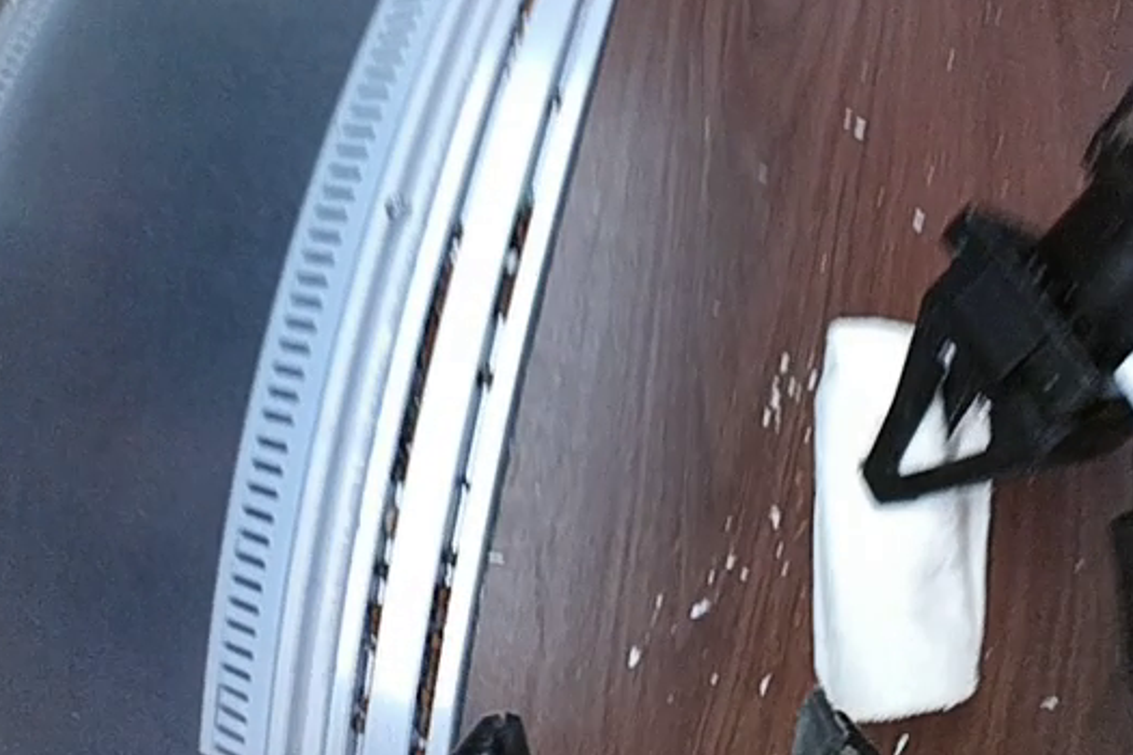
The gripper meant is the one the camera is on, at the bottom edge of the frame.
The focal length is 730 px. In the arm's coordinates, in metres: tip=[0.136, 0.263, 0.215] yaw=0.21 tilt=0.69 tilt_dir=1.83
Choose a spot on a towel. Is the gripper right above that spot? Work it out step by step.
Towel: pixel (896, 566)
Spot straight below the gripper: (683, 626)
Offset right in the image ≈ 0.076 m
Offset up in the image ≈ 0.021 m
Image right, in the arm's axes = (cos(yaw), sin(yaw)) = (cos(0.21), sin(0.21)) = (0.978, 0.208)
Image up, in the arm's axes = (-sin(yaw), cos(yaw)) = (-0.208, 0.978)
Move = offset right · image right + offset up · image up = 0.076 · (0.978, 0.208) + 0.021 · (-0.208, 0.978) = (0.070, 0.036) m
Target = tip + move = (0.136, 0.263) + (0.070, 0.036) = (0.206, 0.299) m
Distance to move = √(0.070² + 0.036²) = 0.079 m
Lined up (within 0.02 m)? 0.079 ≥ 0.02, so no
